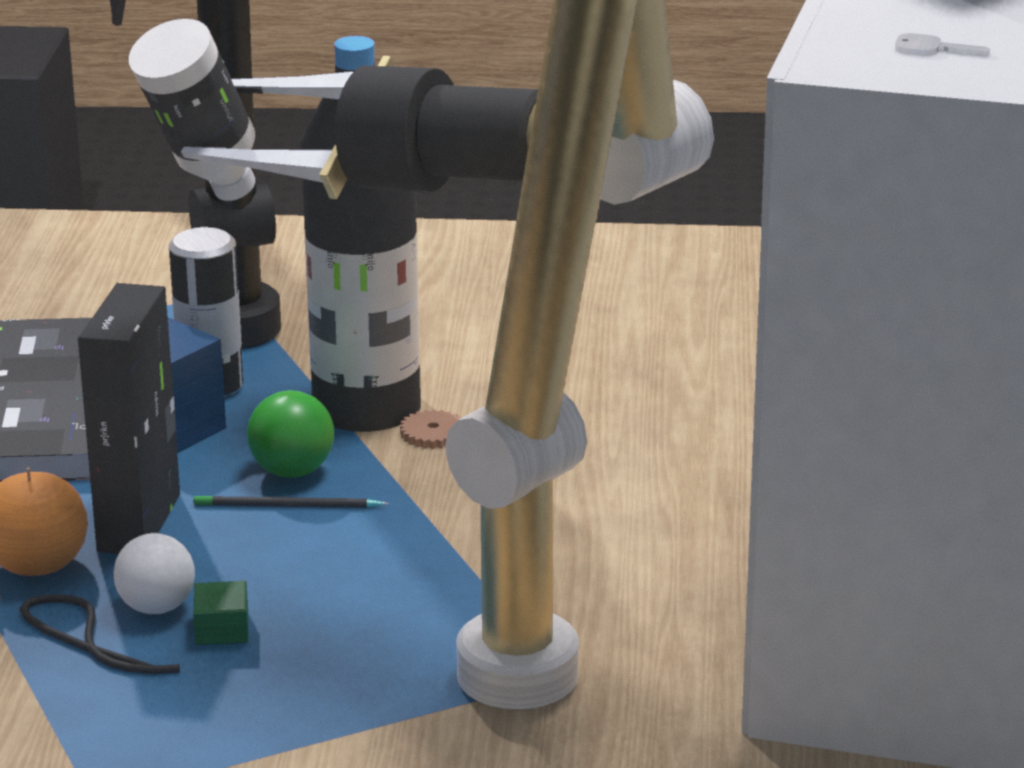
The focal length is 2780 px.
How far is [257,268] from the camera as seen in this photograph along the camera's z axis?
232.6 centimetres

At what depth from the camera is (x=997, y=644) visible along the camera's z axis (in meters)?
1.75

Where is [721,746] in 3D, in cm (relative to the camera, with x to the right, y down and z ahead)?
(13.8, 23.8, 182.3)

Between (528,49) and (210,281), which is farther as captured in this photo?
(528,49)

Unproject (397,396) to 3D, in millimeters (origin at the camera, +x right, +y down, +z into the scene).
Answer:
(-91, 10, 2201)

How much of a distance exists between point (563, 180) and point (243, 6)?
0.62m

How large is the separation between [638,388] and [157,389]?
16.99 inches

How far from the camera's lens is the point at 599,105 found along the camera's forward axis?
1.64m

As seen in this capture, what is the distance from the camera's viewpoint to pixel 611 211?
4.32 m

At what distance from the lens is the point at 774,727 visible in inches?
71.77

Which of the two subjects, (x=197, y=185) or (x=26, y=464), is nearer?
(x=26, y=464)

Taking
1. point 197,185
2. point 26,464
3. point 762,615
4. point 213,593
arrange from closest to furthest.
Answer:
point 762,615 → point 213,593 → point 26,464 → point 197,185

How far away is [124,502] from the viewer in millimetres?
2019

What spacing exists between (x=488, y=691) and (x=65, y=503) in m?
0.35

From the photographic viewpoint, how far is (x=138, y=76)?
6.105 ft

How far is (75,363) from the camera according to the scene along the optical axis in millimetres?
2263

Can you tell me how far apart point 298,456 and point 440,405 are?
17.7cm
